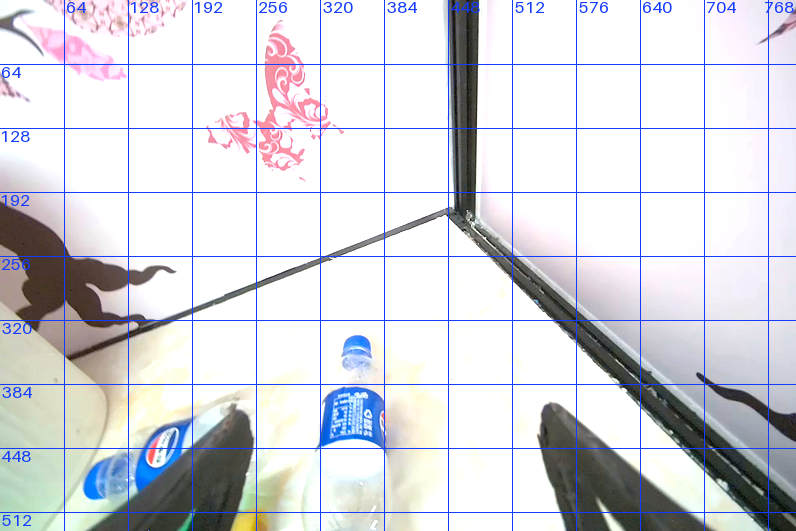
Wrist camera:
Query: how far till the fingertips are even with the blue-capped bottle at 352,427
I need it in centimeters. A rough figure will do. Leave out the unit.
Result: 9
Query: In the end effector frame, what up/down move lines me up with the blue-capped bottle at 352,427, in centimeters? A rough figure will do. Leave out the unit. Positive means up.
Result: -13
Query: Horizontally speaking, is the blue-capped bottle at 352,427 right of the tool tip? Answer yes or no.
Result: no
